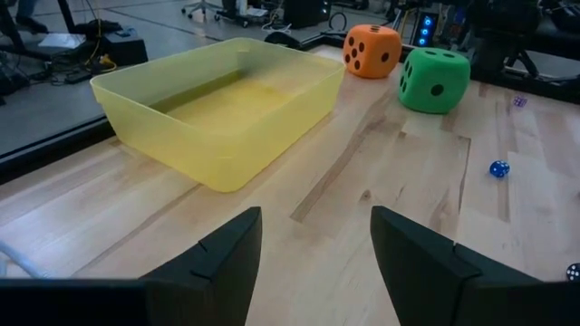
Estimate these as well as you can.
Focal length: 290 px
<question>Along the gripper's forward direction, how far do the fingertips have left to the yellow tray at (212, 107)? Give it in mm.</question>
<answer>312</answer>
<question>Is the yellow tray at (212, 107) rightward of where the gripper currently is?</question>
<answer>No.</answer>
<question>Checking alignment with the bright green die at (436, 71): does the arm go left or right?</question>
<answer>right</answer>
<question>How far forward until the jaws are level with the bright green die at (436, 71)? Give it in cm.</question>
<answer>33.4</answer>
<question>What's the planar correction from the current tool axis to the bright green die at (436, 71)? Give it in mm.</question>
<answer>right by 190 / up by 41</answer>
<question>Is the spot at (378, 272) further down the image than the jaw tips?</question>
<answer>Yes.</answer>
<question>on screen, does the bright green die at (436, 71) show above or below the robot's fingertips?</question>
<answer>Above.</answer>
